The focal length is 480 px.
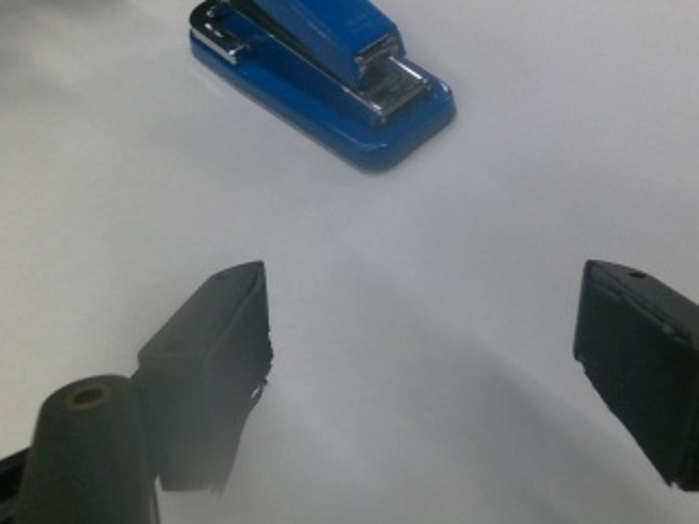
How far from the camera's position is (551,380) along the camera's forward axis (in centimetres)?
12.7

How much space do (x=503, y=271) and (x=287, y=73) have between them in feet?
0.384

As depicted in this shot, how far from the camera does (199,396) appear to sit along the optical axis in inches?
2.62

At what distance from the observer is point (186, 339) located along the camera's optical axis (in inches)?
2.76

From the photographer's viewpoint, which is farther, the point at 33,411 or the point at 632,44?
the point at 632,44

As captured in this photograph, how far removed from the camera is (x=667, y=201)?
15.1cm

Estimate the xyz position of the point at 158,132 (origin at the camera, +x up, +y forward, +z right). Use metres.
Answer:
(0.055, 0.204, -0.080)

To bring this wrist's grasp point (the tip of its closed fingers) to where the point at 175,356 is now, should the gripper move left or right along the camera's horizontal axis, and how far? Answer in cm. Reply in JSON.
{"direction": "left", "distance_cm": 4.0}

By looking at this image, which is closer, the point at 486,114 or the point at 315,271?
the point at 315,271

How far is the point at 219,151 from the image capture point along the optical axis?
19.3 centimetres

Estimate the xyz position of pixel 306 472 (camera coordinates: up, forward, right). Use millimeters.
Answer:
(-55, 124, -11)

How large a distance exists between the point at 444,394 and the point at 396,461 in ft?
0.072

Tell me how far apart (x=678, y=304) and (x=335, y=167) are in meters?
0.128

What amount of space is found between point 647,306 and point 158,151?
0.184 metres

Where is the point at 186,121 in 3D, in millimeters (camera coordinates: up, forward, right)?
(60, 205, -68)

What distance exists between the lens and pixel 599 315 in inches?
3.38

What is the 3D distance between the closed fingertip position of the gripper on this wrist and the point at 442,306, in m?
0.035

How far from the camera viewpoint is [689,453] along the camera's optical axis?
2.58 inches

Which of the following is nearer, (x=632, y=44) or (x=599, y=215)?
(x=599, y=215)

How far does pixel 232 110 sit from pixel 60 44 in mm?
118

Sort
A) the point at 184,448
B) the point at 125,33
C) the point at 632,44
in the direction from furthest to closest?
the point at 125,33
the point at 632,44
the point at 184,448

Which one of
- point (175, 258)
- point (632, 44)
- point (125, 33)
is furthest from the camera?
point (125, 33)

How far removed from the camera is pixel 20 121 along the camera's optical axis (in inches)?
8.68

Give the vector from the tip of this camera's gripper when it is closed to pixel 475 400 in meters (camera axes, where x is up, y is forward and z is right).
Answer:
(-0.031, 0.016, 0.018)

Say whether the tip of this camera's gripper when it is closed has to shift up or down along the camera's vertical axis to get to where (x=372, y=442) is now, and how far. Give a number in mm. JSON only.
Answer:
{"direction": "down", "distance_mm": 41}

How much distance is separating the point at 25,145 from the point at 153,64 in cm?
6.7

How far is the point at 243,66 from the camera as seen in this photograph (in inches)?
7.94
